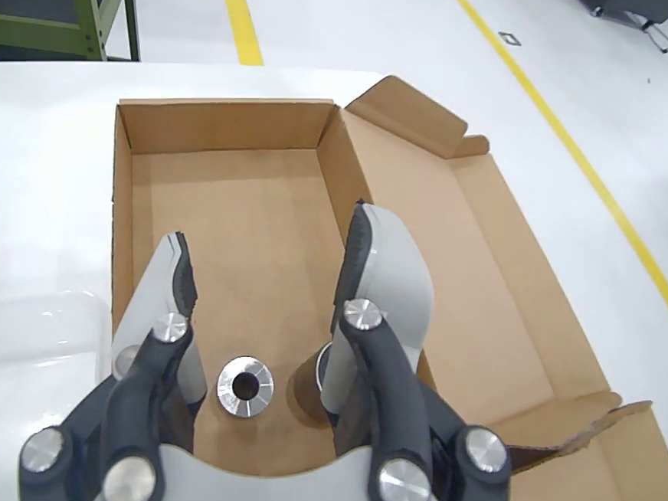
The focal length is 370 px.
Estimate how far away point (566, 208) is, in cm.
137.4
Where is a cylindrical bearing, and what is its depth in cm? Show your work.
Location: (246, 388)
Opposite edges: (229, 411), (261, 362)
Span in pixels = √((261 − 229)² + (411 − 362)²) = 59 px
Real span ≈ 3.7 cm
Distance = focal length × real span / span in pixels = 370 × 3.7 / 59 = 23.2 cm
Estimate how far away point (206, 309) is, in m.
0.32
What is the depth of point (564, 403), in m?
0.34
